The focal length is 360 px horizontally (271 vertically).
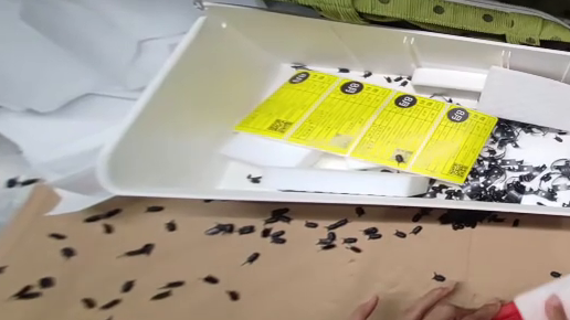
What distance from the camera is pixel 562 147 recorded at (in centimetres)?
31.2

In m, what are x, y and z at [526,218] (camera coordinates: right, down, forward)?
(0.174, 0.082, 0.311)

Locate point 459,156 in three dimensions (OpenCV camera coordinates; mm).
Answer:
(117, 1, 332)

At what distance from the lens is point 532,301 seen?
0.263 metres

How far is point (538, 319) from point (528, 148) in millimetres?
194

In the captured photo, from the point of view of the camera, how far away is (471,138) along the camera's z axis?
33.1cm

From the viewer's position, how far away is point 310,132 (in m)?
0.386

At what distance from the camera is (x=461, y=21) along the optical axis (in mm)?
282

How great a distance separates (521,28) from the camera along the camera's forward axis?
0.259m

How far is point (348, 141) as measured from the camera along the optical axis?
1.218 ft

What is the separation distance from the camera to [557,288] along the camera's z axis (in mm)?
258

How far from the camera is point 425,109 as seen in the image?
35.1 centimetres

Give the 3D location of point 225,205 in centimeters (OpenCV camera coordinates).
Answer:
(-4.6, 4.9, 42.9)

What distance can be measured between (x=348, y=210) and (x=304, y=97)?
0.139m
